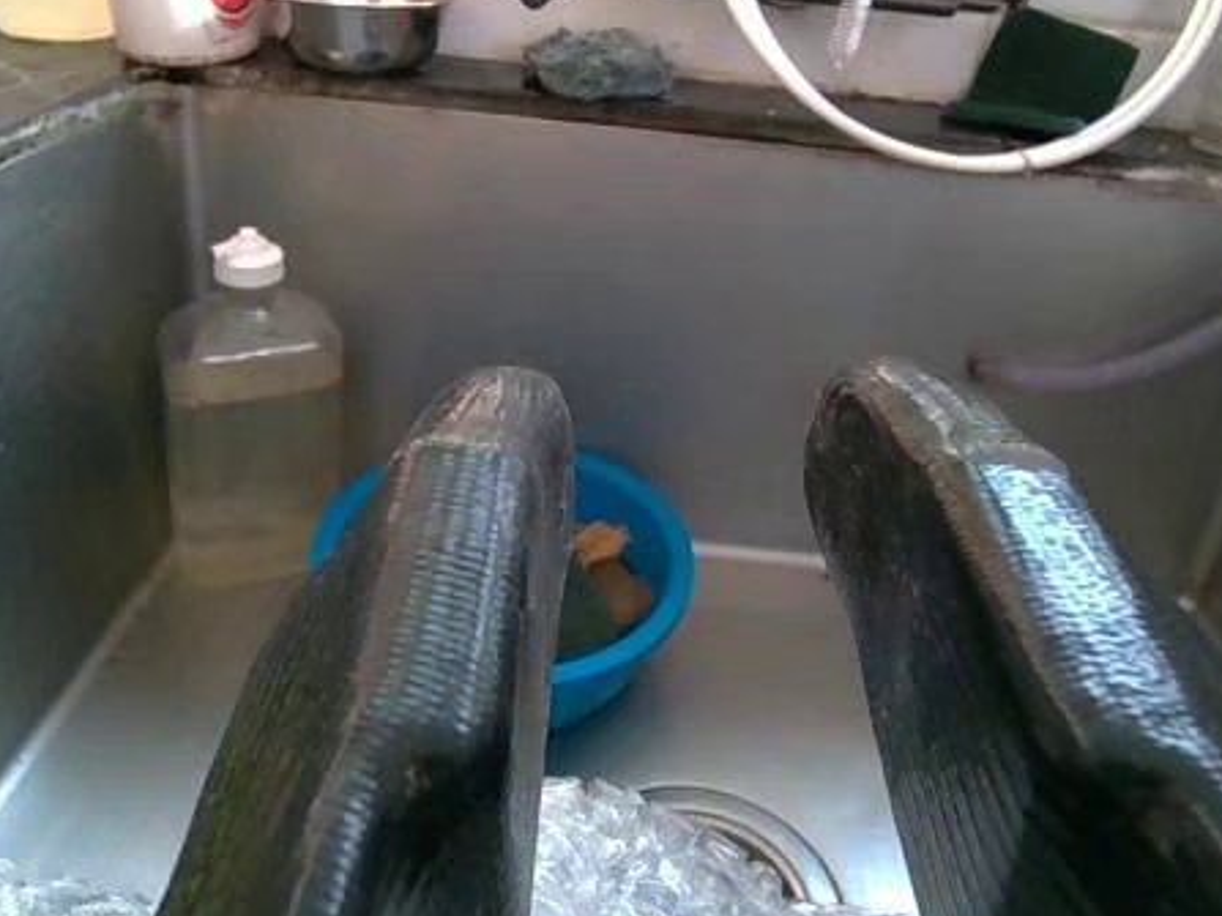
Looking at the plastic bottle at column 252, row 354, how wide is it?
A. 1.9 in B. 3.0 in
B
